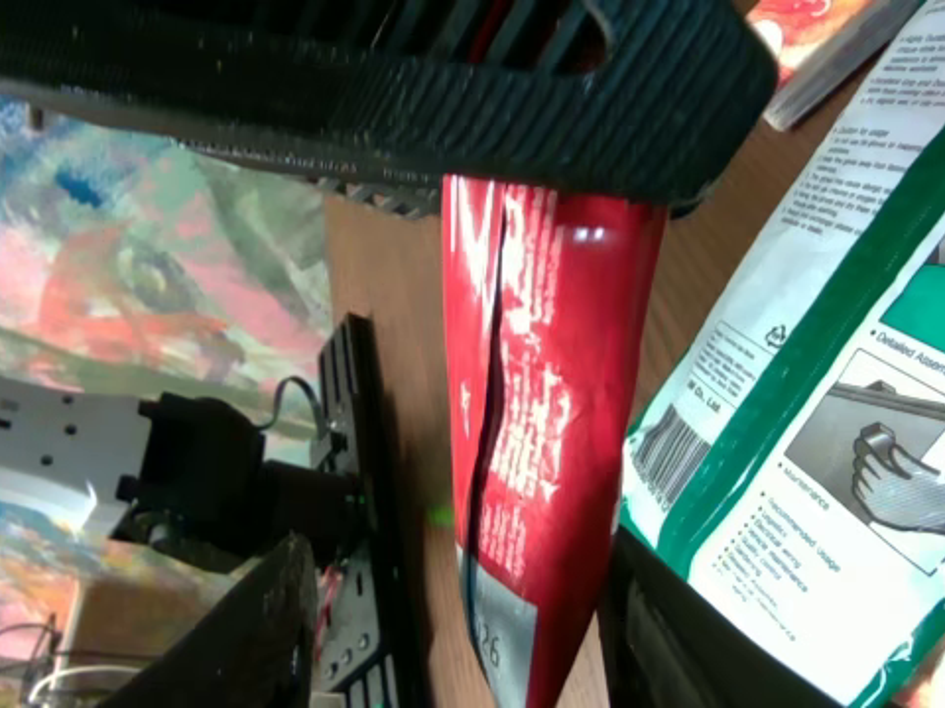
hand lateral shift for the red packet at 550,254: right by 0.5 inches
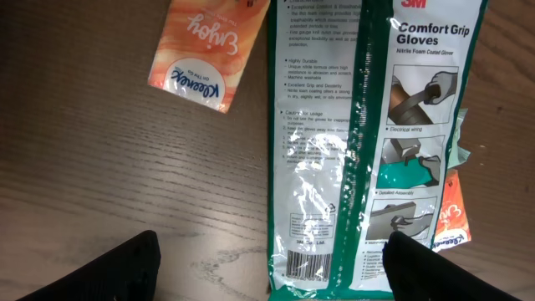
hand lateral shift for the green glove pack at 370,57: right by 2.5 inches
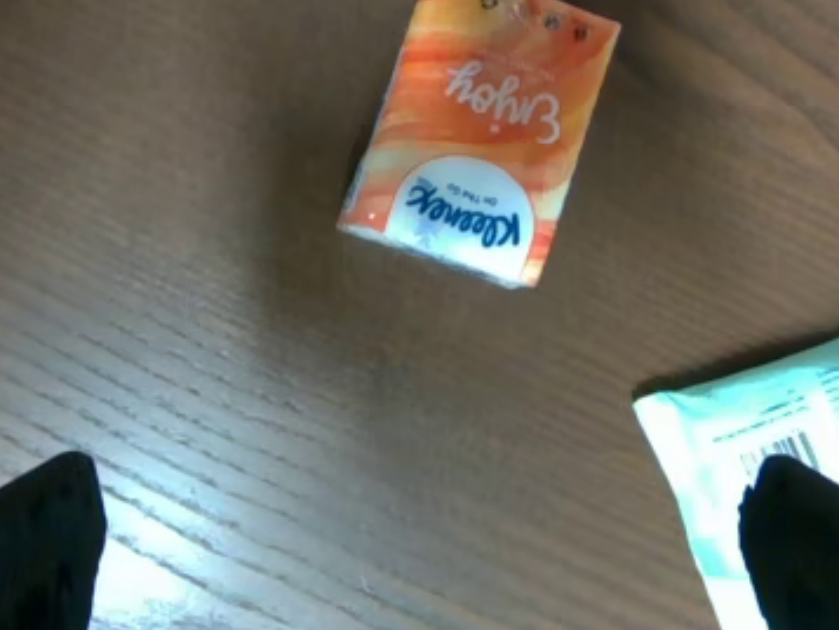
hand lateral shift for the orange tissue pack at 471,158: right by 0.6 inches
